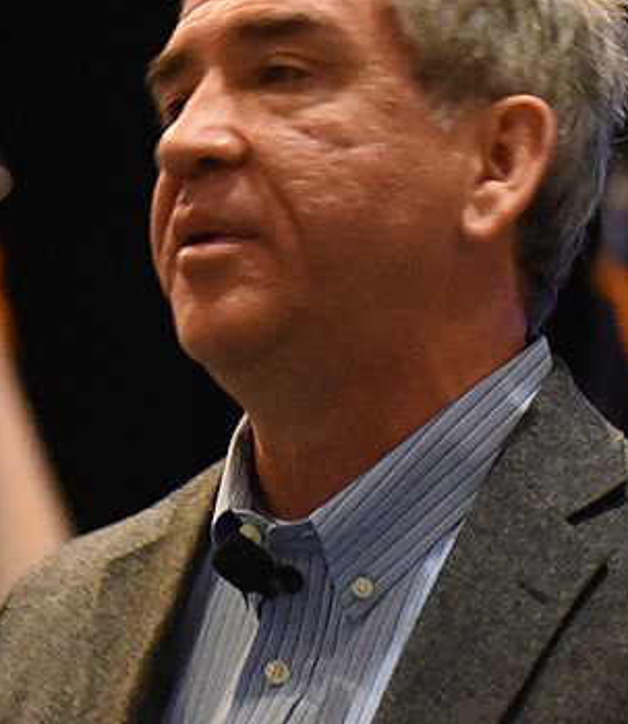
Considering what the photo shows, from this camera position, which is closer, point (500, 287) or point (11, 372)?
point (500, 287)

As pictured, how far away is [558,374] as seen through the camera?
3649 millimetres

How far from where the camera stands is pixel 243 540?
11.4 feet

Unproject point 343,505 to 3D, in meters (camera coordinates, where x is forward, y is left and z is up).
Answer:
(3.45, -0.02, -0.12)

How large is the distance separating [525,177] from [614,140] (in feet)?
1.42

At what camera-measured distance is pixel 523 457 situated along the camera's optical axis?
3.43m

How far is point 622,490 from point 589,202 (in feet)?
1.98

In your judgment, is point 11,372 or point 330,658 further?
point 11,372

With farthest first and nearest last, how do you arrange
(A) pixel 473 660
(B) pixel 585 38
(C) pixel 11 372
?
(C) pixel 11 372, (B) pixel 585 38, (A) pixel 473 660

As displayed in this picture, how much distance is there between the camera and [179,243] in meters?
3.57

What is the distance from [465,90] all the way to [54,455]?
15.0 feet

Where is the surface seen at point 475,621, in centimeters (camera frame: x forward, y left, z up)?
(324, -12, -20)

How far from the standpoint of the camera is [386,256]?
11.5 ft

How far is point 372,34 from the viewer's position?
3.59 meters

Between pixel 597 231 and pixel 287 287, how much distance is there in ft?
18.4

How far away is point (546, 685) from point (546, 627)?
60 millimetres

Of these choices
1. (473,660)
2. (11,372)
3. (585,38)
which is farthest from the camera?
(11,372)

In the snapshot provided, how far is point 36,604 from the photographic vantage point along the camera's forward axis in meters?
3.84

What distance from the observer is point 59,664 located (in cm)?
369

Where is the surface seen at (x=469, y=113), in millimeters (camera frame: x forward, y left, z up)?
(3655, -133, 212)

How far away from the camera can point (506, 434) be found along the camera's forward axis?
354cm

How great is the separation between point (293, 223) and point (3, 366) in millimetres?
3825

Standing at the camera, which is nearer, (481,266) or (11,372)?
(481,266)
